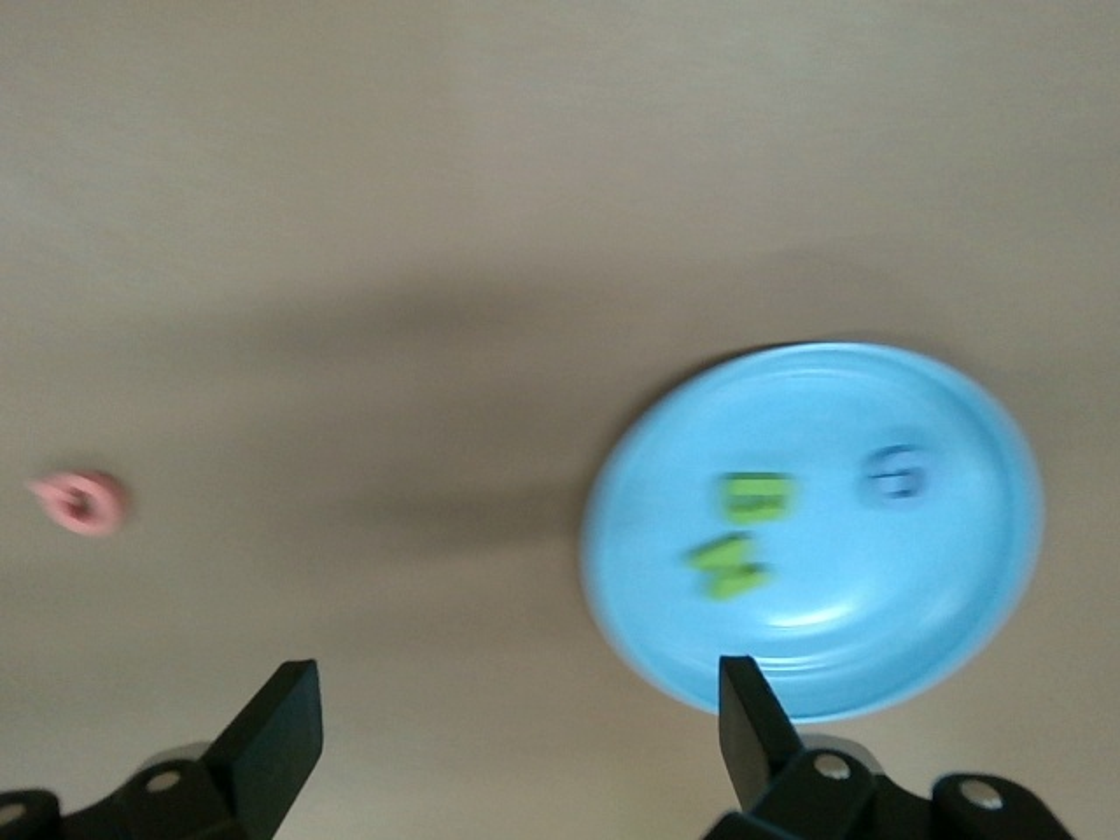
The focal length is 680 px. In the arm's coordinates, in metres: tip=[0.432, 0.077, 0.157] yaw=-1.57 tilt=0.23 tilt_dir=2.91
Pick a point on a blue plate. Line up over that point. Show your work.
Blue plate: pixel (823, 511)
Where the gripper would land: (555, 435)
Error right in the picture: about 0.127 m
Error up in the picture: about -0.037 m
Picture right, in the arm's axes = (cos(yaw), sin(yaw)) = (cos(-1.57), sin(-1.57)) = (0.001, -1.000)
Picture up, in the arm's axes = (-sin(yaw), cos(yaw)) = (1.000, 0.001)
Move = error right * picture right + error up * picture up = 0.127 * (0.001, -1.000) + (-0.037) * (1.000, 0.001) = (-0.037, -0.127) m
New position = tip + move = (0.432, 0.077) + (-0.037, -0.127) = (0.395, -0.050) m
Length of the move = sqrt((-0.037)^2 + (-0.127)^2) = 0.132 m
Lined up before moving (within 0.02 m)? 0.132 >= 0.02, so no
